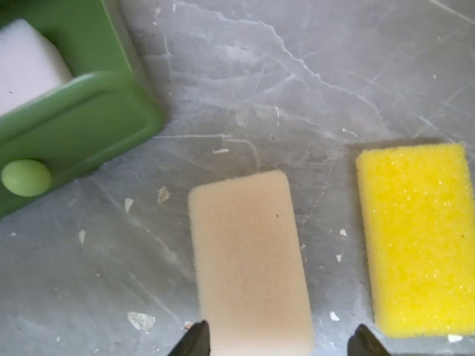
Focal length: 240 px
If you stood in front of the camera looking at it, would the bottom drawer seen at (48, 139) be on your left? No.
If you stood opposite the camera facing the lens, which side is the yellow sponge seen at (425, 237) on, right or left? Left.
Which direction, left or right, should a viewer glance to move from the tan sponge seen at (249, 268) over to the yellow sponge seen at (425, 237) in this picture? Right.
Which way, right or left, would I slide the gripper in a photo edit to move it toward the white sponge seen at (6, 70)? Left.
